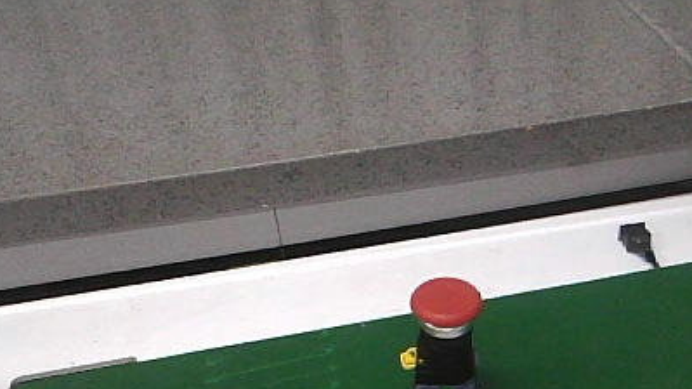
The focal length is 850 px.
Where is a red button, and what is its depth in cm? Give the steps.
Position in the image: (444, 303)
Edge pixels: (411, 303), (481, 303)
Span in pixels = 481 - 411 = 70 px
True span ≈ 3.6 cm
Distance from the camera = focal length · true span / span in pixels = 850 · 3.6 / 70 = 43.7 cm
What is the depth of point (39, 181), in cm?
66.6
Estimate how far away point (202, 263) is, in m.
0.724
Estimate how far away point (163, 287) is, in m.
0.710
